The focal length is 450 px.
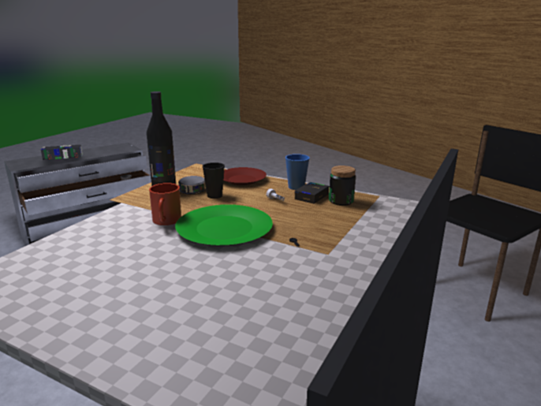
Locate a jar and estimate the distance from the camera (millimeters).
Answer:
(342, 185), 1255 millimeters

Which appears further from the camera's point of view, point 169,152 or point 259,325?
point 169,152

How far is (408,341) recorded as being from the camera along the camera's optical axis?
3.200ft

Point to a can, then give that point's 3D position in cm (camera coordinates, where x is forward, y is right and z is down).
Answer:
(192, 184), at (134.5, -23.7, -5.5)

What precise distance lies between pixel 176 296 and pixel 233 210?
0.403 m

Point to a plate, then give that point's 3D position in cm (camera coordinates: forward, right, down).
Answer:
(224,225), at (114.7, -11.9, 5.7)

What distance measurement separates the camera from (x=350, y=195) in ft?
4.169

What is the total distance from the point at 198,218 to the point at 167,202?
94 millimetres

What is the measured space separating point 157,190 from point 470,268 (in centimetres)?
215.8

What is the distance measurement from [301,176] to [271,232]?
322mm

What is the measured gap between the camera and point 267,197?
1.332 m

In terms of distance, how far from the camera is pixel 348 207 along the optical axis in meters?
1.271

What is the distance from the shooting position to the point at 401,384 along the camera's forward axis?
1.023 meters

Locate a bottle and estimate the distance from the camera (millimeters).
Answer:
(160,144), 1304 millimeters

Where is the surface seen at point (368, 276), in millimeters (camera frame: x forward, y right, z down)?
(929, 203, 152)

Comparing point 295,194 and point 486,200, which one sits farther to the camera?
point 486,200

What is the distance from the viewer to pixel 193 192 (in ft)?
4.441

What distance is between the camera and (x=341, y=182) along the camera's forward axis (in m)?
1.252

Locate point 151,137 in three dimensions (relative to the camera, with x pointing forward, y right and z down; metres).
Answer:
(1.298, -0.347, -0.191)

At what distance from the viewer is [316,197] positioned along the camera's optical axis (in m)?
1.298
